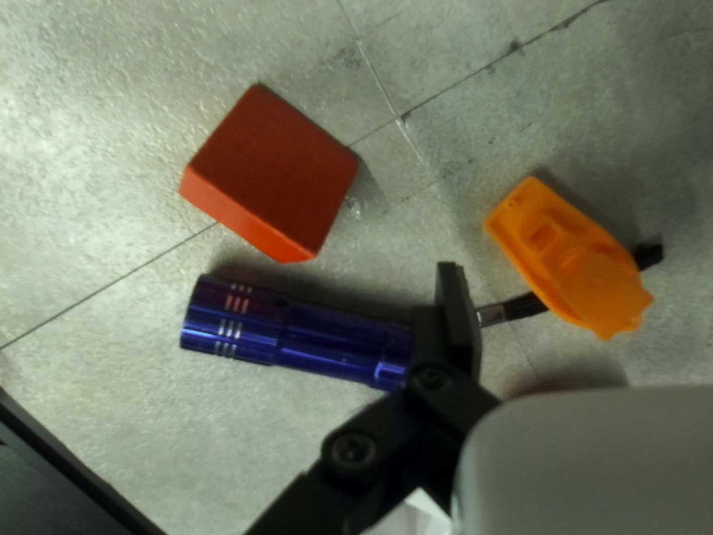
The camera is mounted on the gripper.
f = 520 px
<question>Depth to the surface at (466, 295), please. [centimeters] Roughly is fine. Just the number.</question>
<answer>13</answer>
<question>Depth to the table @ (59, 179), please. [centimeters] Roughly is fine. Just the number.</question>
<answer>17</answer>
<question>So how far away from us is the orange toy @ (569, 259) in this picture (centimeters)? Roughly is fine. Just the number.</question>
<answer>15</answer>
<question>What's the difference between how far the surface at (517, 26) is and how far the surface at (688, 406) is from the camera (centimeters)? Roughly is fine. Just the number.</question>
<answer>8</answer>
<question>What's the camera's distance to the surface at (697, 449) (centimeters)? Roughly is fine. Just the number.</question>
<answer>7</answer>
<question>Distance of the orange toy @ (569, 259) relative to the table @ (59, 179) (centimeters)? Roughly is fine. Just the number.</question>
<answer>16</answer>
<question>Which is further into the scene, the surface at (329, 211) or the surface at (193, 498)?</question>
<answer>surface at (193, 498)</answer>
